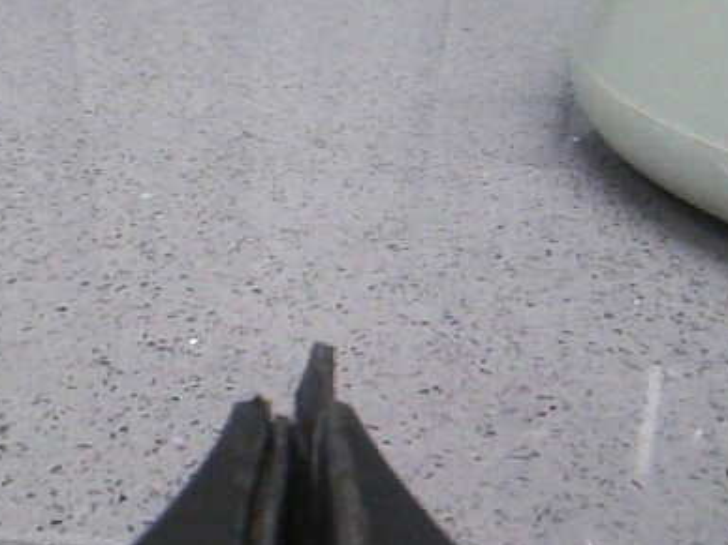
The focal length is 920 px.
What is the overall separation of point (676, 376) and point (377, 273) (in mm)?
87

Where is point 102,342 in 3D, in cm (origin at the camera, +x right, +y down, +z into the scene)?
(-6.8, 1.8, 23.7)

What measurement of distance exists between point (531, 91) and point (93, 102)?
0.20m

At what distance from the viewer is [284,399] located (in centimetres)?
22.4

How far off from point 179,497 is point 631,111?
255 mm

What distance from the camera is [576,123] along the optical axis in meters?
0.40

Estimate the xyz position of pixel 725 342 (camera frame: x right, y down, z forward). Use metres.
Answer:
(0.099, 0.019, 0.262)

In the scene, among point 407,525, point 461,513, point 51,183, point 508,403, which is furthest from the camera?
point 51,183

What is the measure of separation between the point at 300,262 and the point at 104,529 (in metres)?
0.12

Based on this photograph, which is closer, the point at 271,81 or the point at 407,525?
the point at 407,525

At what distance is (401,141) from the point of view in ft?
1.21

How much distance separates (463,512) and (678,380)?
0.260 feet

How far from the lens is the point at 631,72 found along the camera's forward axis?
0.31 metres

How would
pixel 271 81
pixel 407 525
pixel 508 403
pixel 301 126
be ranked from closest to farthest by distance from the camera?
pixel 407 525 → pixel 508 403 → pixel 301 126 → pixel 271 81

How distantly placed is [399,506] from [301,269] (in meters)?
0.19

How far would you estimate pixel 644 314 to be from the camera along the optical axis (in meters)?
0.27

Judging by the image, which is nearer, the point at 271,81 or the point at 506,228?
the point at 506,228

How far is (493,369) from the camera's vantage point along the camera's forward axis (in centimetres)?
24.2

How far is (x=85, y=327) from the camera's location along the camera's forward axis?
24.2 centimetres

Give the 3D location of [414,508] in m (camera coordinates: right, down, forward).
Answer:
(0.005, 0.022, 0.087)

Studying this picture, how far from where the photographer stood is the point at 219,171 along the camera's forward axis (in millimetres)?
333

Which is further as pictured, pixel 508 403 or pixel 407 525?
pixel 508 403

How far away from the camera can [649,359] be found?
0.825 feet
